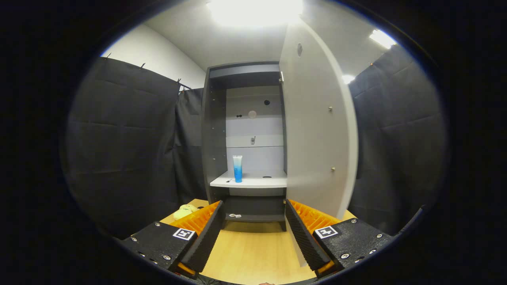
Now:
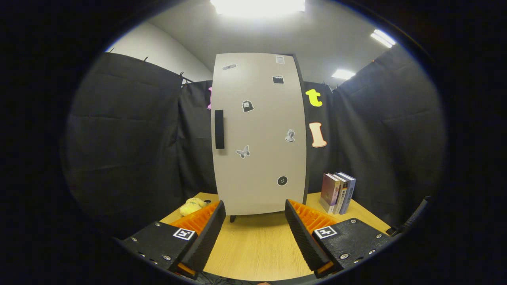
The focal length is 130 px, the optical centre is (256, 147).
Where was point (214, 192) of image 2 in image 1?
[210, 199]
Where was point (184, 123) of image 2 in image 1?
[181, 130]
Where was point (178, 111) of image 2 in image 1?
[175, 118]
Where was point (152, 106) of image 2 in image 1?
[149, 113]
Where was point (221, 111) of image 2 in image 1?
moved
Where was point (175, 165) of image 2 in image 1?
[171, 171]
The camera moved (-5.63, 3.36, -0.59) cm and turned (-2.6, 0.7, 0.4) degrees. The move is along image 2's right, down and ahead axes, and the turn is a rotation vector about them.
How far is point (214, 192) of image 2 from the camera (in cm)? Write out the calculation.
Match in image 1: (210, 199)
Lens distortion: too large to triangulate
Estimated depth: about 104.4 cm
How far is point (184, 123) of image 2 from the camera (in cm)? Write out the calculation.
Match in image 1: (181, 130)
Lens distortion: too large to triangulate
Estimated depth: about 107.7 cm
